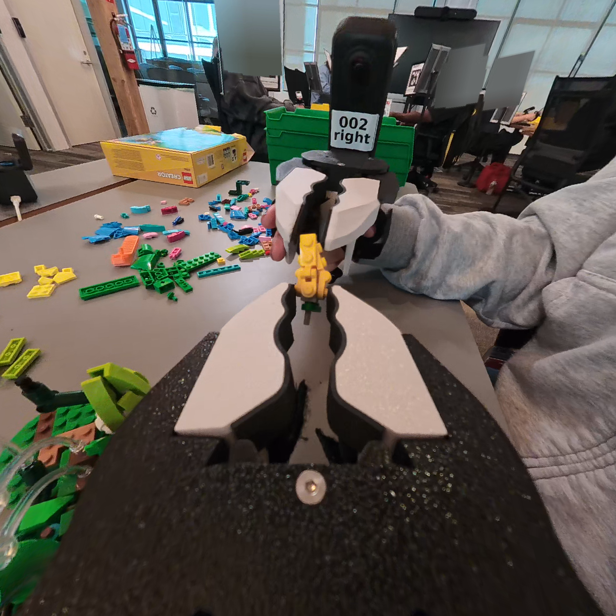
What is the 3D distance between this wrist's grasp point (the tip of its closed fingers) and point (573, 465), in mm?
236

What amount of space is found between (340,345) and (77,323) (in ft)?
0.809

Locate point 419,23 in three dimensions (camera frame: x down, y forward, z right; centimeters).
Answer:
(-426.6, 388.1, 167.4)

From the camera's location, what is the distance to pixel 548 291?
248mm

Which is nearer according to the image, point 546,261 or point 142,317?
point 142,317

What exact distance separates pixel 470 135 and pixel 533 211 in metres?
3.560

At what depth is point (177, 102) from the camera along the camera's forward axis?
140.76 inches

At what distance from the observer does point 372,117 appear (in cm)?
21.1

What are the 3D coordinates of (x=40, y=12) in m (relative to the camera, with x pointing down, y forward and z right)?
(-3.392, 2.965, -3.072)

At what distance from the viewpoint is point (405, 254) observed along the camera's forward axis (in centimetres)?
27.8

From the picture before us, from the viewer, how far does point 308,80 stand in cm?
309.3

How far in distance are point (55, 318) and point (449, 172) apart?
5.071 m

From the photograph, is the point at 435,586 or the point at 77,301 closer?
the point at 435,586

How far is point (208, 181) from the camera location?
545 millimetres

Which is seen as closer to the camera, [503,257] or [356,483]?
[356,483]

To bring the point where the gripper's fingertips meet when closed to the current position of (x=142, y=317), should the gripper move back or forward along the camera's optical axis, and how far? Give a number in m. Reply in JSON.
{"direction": "forward", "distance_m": 0.091}

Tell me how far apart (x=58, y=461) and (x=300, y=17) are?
23.703 ft

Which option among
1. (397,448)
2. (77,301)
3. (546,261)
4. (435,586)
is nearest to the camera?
(435,586)

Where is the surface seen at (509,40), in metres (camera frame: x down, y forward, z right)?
(-4.466, 4.321, 3.377)

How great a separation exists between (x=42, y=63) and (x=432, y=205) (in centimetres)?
512.0

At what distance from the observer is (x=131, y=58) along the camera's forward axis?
8.649ft

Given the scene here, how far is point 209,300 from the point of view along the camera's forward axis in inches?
10.20

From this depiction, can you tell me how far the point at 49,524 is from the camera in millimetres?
108

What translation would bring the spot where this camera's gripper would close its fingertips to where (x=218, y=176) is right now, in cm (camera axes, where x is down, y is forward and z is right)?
(-28.5, 43.6, -20.2)

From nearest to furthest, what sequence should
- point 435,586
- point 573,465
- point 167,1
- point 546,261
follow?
point 435,586 < point 573,465 < point 546,261 < point 167,1

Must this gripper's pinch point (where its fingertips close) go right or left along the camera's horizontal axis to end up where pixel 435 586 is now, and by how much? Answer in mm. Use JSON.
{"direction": "right", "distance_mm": 19}

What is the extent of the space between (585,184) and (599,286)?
13.6cm
